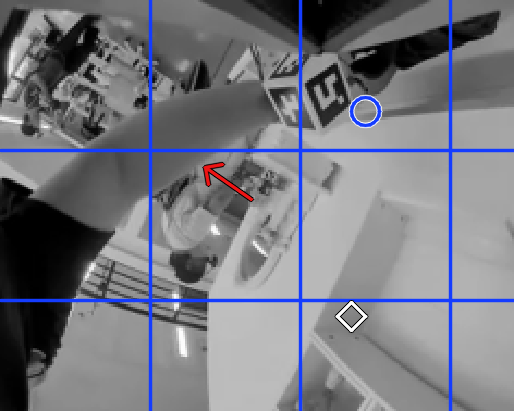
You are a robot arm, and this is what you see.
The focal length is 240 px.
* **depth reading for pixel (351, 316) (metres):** 0.78
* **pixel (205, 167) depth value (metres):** 1.53
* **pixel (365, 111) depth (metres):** 0.36
